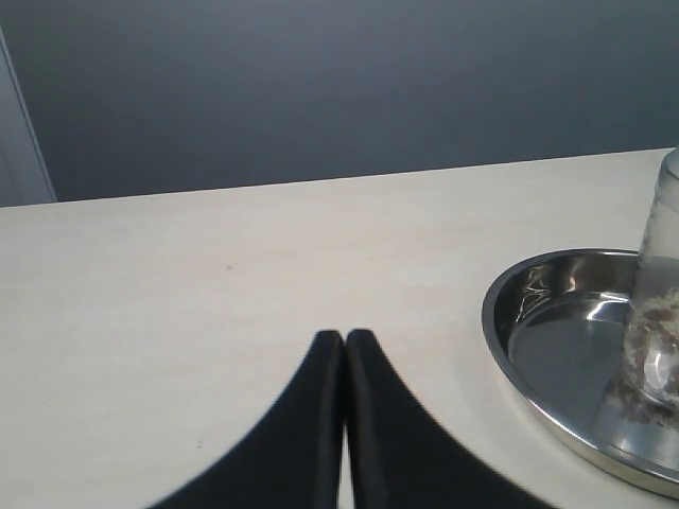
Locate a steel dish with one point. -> (530, 350)
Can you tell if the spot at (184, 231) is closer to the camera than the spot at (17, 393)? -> No
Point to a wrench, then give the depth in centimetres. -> Not visible
